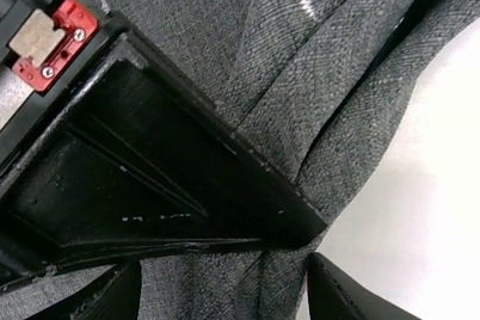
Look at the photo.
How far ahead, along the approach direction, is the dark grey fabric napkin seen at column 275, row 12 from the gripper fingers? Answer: approximately 2.4 centimetres
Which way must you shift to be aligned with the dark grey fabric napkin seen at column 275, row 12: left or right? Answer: right
